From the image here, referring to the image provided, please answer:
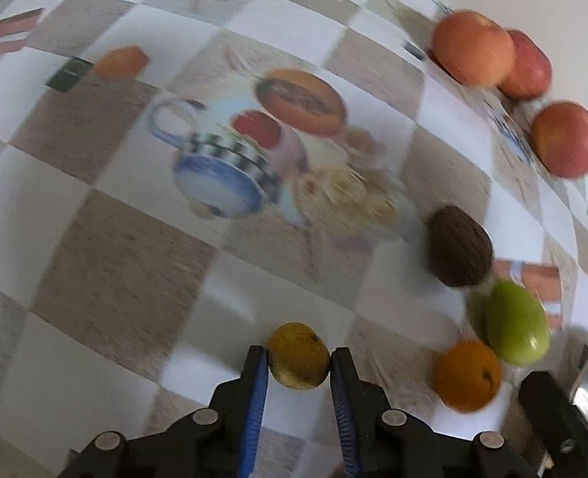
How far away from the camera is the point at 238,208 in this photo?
142 mm

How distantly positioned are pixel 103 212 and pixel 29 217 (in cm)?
4.0

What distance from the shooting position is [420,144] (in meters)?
0.182

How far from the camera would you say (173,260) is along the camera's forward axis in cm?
12.8

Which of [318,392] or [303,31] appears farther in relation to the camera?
[303,31]

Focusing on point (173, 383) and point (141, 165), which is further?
point (141, 165)

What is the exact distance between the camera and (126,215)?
4.99 inches

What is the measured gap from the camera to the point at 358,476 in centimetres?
5.6

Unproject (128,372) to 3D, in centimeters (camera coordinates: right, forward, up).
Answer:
(-6.6, 10.9, -5.1)

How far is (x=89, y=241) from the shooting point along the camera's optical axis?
0.390 feet

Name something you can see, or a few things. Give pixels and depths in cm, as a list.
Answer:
- small yellow-brown fruit (299, 356): 11.5 cm

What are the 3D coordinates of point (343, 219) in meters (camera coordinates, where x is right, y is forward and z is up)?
(0.024, 0.156, 0.009)

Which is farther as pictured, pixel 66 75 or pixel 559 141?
pixel 559 141

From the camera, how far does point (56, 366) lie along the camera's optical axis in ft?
0.326

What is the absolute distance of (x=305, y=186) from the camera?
6.07 inches

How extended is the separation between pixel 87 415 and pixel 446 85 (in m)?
0.303

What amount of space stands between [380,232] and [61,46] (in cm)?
22.3

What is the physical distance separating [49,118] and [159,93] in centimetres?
6.2
